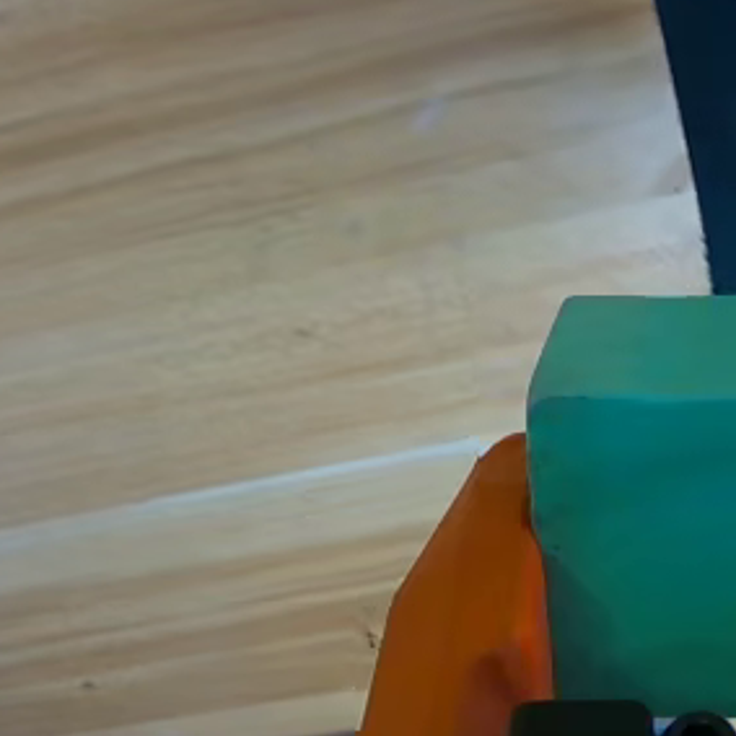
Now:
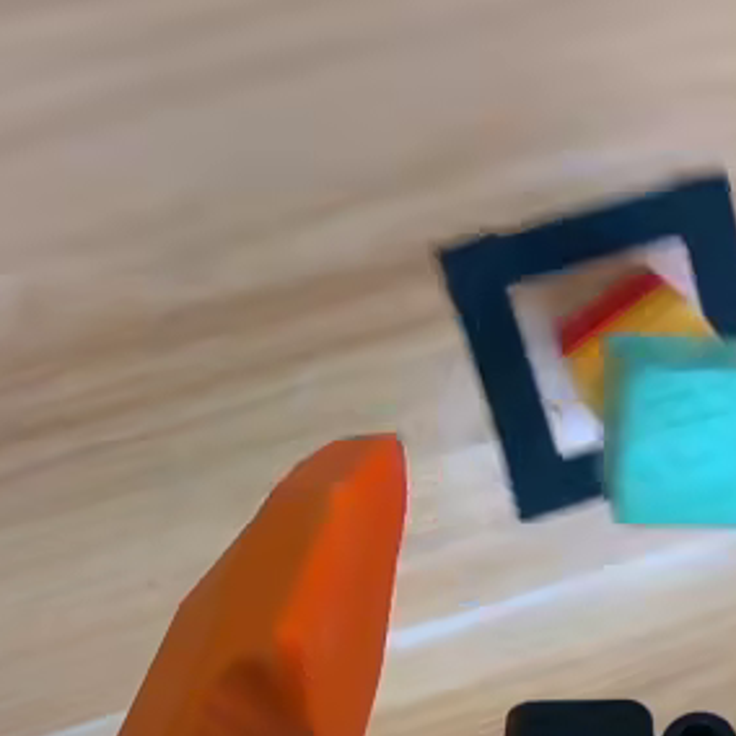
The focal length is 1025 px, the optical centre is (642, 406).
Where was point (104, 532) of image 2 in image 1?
[185, 279]
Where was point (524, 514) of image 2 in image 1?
[719, 289]
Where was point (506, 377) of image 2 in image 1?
[719, 103]
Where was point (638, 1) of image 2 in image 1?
out of view
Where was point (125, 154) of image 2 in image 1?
out of view
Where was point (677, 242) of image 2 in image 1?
out of view
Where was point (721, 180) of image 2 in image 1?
out of view
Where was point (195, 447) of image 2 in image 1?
[294, 175]
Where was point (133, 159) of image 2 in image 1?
out of view
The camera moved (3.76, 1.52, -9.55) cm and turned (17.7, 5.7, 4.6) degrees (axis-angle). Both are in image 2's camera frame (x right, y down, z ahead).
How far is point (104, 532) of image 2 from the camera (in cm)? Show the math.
Match in image 1: (185, 279)
Lens distortion: small
With the camera's turn undone = (185, 279) rotated by (-17.7, -5.7, -4.6) degrees = (51, 645)
Shift in y = 645 − 532 = 113 px
Pixels from centre = 645 − 406 = 239 px
Depth = (focal length × move down − pixels from centre × move ahead) ÷ shift = (1025 × 1.52 − 239 × (-9.55)) ÷ 113 = (1558 − (-2282.45)) ÷ 113 = 3840.45 ÷ 113 = 34.0 cm
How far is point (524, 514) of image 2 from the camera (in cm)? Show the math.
Match in image 1: (719, 289)
Lens distortion: small
With the camera's turn undone = (719, 289) rotated by (-17.7, -5.7, -4.6) degrees = (620, 607)
Shift in x = 620 − 524 = 96 px
Pixels from centre = 620 − 642 = -22 px
Depth = (focal length × move right − pixels from centre × move ahead) ÷ shift = (1025 × 3.76 − (-22) × (-9.55)) ÷ 96 = (3854 − 210.1) ÷ 96 = 3643.9 ÷ 96 = 38.0 cm
